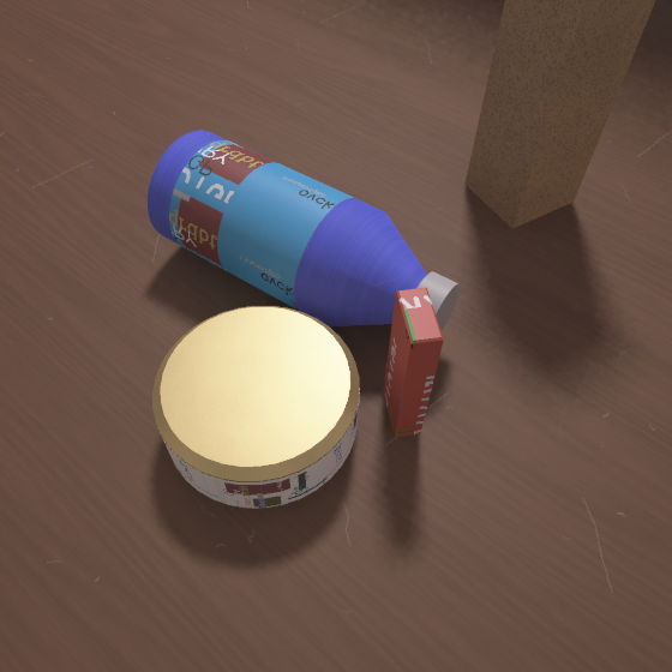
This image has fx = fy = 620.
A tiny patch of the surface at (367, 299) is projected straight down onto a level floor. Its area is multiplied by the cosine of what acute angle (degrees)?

Approx. 70°.

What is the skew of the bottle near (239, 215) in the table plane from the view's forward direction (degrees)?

Approx. 56°.

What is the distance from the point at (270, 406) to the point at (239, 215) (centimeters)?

Approx. 9.4 centimetres.

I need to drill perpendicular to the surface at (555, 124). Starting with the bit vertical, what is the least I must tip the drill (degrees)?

Approx. 90°.

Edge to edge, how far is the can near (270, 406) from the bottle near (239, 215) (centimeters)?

Approx. 0.5 centimetres.

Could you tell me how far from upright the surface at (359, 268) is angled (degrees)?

Approx. 45°.

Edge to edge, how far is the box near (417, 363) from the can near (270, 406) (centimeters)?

Approx. 1.4 centimetres.

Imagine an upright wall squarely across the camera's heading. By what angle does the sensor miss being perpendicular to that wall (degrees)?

Approx. 37°.

